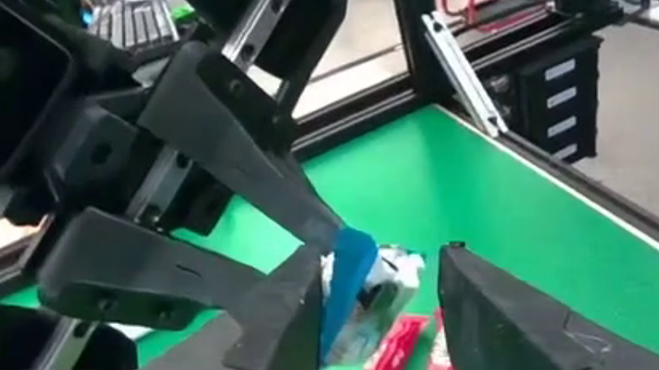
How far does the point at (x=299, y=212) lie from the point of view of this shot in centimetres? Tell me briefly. Around 12.8 centimeters.
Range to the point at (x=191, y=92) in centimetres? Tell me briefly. Close to 13.6 centimeters.
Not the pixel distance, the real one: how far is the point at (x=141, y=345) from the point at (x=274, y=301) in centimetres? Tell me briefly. ~37.8 centimeters
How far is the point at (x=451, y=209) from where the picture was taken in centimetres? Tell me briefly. Depth: 44.0 centimeters.
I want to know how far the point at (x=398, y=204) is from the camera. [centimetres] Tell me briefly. Its depth is about 46.5 centimeters.
